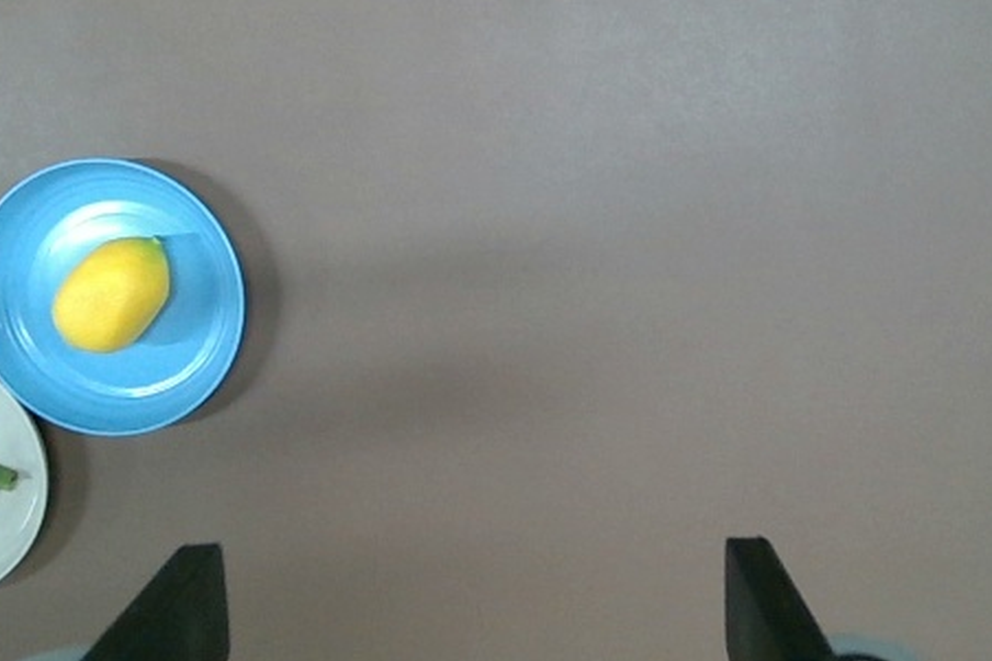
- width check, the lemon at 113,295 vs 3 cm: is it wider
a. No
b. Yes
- b
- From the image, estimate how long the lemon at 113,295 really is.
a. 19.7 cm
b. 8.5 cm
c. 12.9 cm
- b
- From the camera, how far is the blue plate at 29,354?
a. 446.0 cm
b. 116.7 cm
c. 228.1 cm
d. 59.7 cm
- d
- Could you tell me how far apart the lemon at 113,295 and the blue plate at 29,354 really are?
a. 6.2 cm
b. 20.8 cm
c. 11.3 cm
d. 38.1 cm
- c
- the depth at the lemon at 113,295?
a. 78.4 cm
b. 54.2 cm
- b
